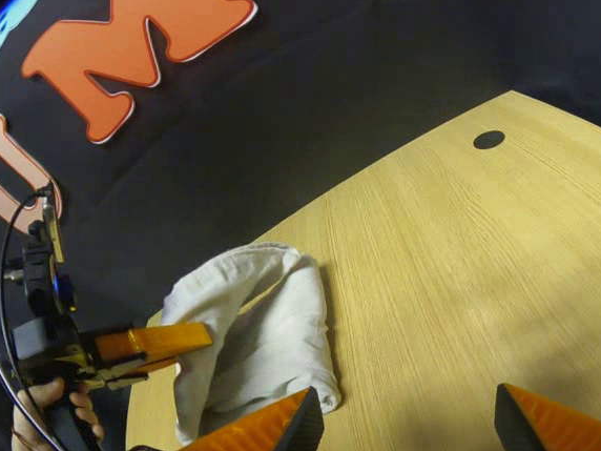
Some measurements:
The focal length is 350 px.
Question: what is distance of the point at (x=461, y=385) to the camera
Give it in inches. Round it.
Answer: It's 9 in away.

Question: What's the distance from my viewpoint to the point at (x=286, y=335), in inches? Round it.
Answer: The point at (x=286, y=335) sits about 14 in away.

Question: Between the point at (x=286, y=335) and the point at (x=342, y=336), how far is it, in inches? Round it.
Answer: That's roughly 3 in.

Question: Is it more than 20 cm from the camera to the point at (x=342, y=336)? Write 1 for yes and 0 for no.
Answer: 1

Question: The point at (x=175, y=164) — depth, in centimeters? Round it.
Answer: Its depth is about 60 cm.

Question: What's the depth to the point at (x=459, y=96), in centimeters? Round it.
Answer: That's 54 cm.

